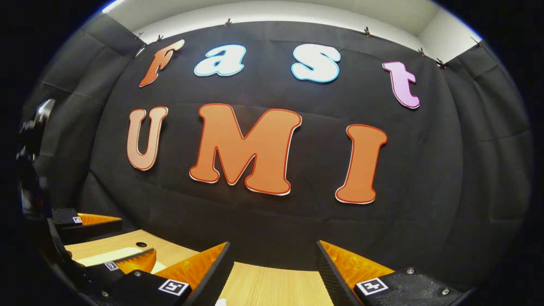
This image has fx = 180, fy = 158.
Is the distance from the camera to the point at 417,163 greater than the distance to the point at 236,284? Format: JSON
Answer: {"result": true}
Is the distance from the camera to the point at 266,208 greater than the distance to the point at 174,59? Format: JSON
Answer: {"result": false}
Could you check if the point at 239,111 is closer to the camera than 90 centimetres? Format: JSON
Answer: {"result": true}
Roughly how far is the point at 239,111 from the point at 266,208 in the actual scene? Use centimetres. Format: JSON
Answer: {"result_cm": 37.9}
